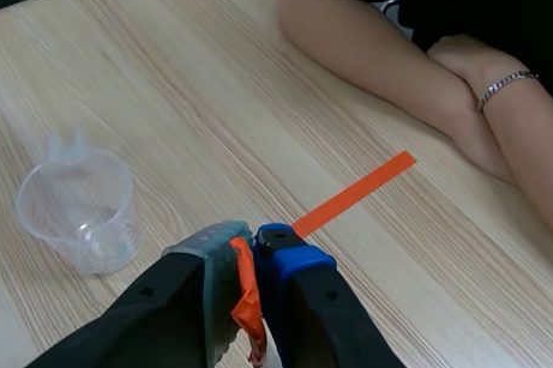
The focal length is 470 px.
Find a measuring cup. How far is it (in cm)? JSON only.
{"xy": [73, 205], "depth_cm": 46.0}
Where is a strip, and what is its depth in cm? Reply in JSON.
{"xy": [402, 161], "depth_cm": 51.6}
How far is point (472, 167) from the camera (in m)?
0.51
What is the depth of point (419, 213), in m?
0.49
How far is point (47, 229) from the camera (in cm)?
41.4
